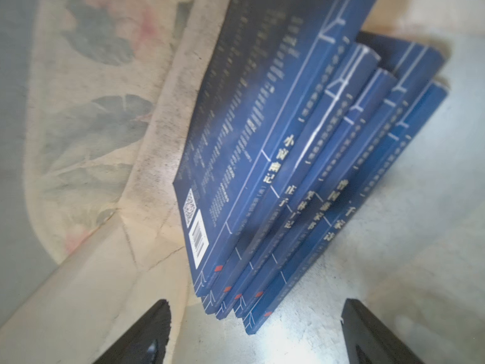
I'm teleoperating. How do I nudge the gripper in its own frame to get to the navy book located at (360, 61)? right: 35 mm, up: 91 mm, forward: 21 mm
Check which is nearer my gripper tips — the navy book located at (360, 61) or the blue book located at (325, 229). the blue book
